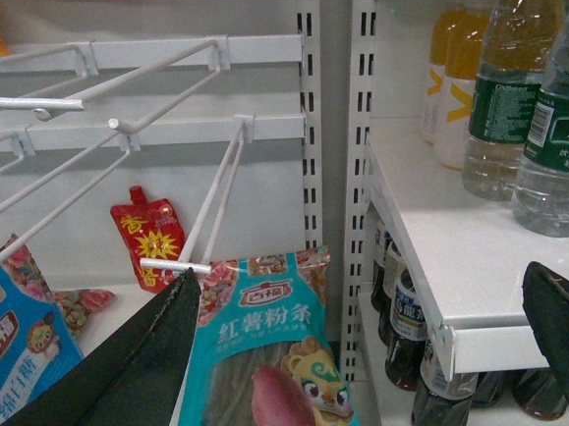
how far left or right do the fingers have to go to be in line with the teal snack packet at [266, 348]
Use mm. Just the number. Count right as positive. -77
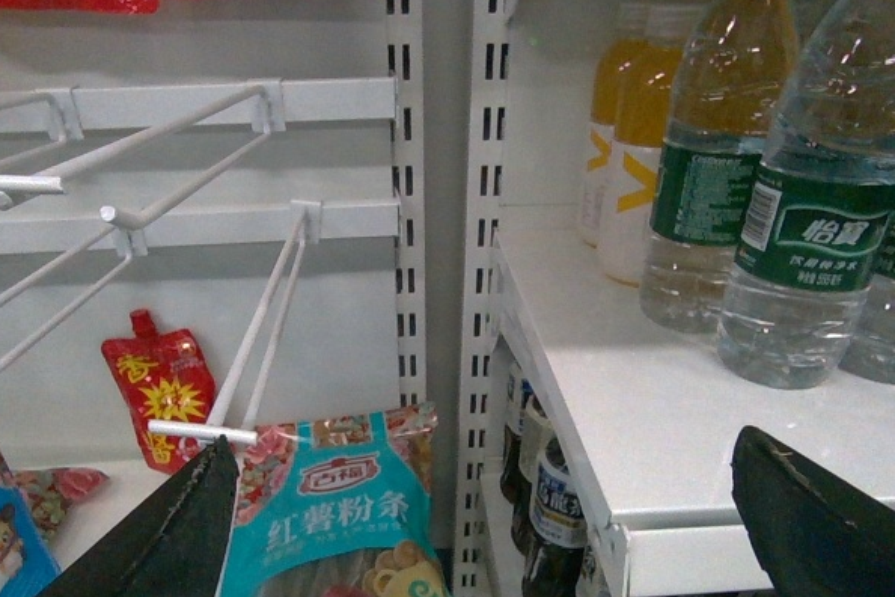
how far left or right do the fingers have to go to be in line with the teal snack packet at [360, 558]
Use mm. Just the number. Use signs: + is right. -60
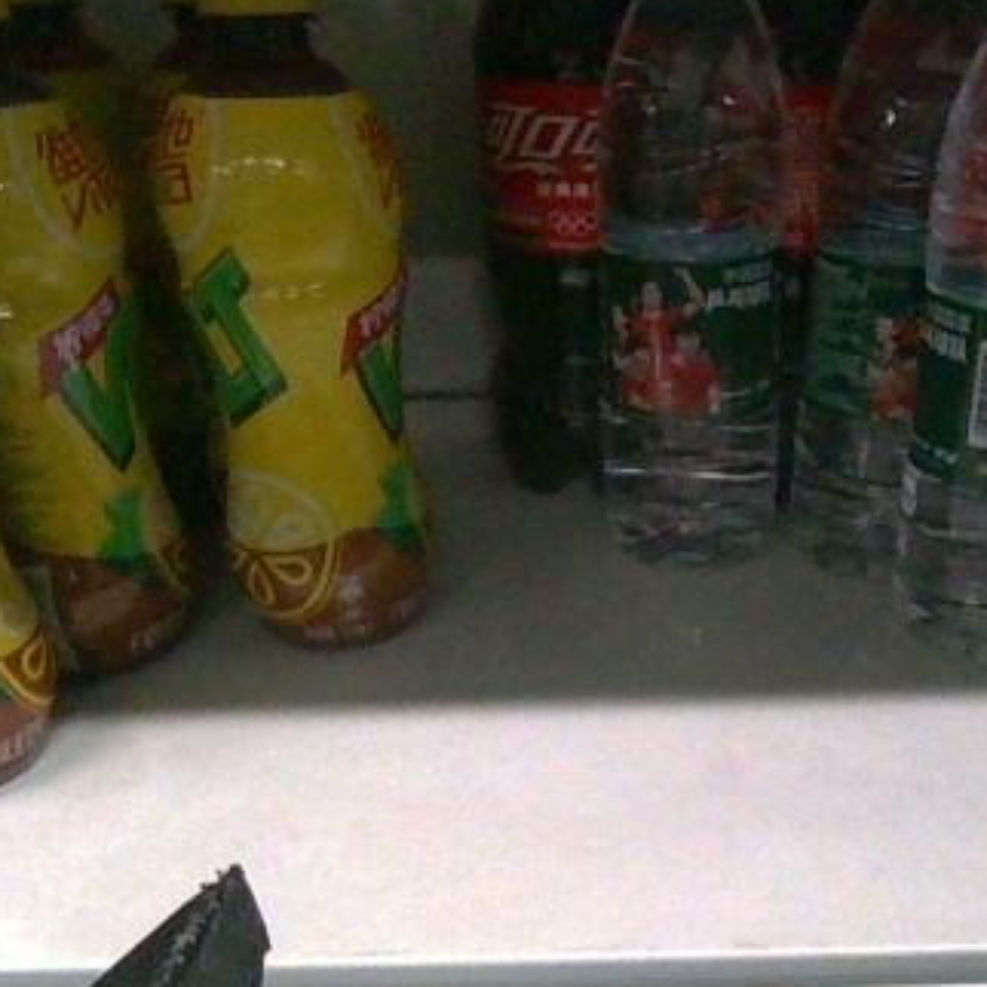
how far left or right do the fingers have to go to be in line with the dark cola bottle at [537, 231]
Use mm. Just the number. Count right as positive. -50
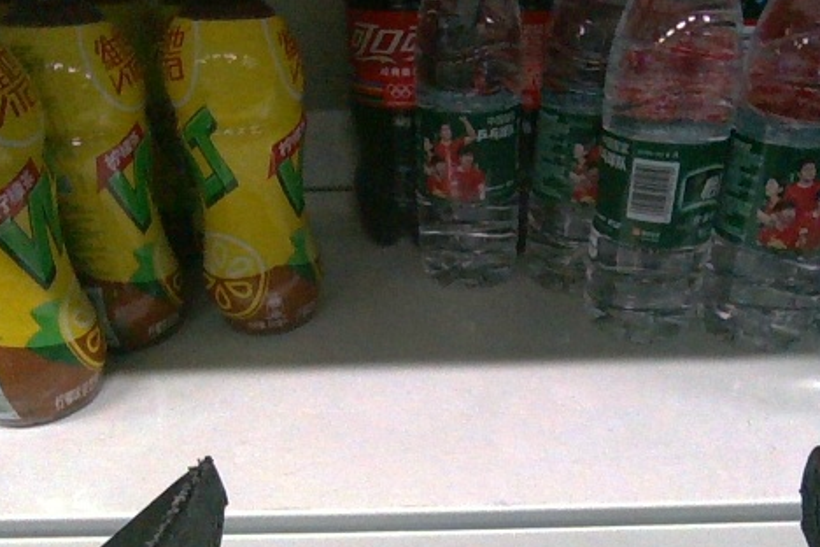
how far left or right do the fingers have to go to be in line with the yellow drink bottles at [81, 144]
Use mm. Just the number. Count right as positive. -176
